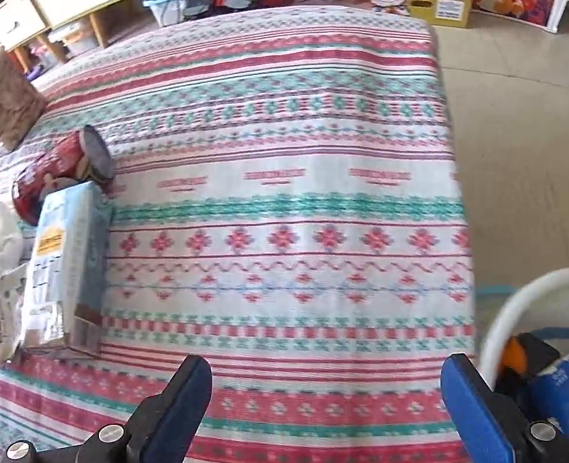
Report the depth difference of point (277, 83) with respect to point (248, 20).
Roughly -6.6 cm.
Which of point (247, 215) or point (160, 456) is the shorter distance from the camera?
Point (160, 456).
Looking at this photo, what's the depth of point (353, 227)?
Roughly 21.5 cm.
